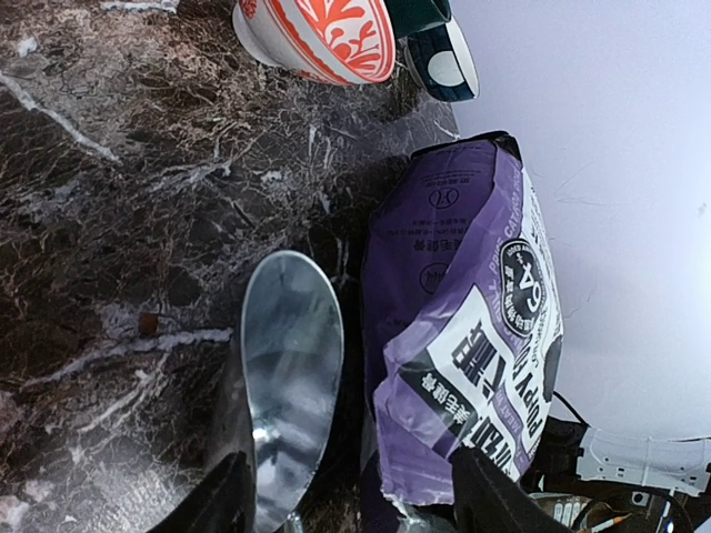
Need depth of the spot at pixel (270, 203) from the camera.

19.3 cm.

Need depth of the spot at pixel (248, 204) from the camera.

18.0 cm.

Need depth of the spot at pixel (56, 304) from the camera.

10.0 cm.

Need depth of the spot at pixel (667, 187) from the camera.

45.5 cm.

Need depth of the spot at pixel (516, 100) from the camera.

54.1 cm.

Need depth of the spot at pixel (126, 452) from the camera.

11.3 cm.

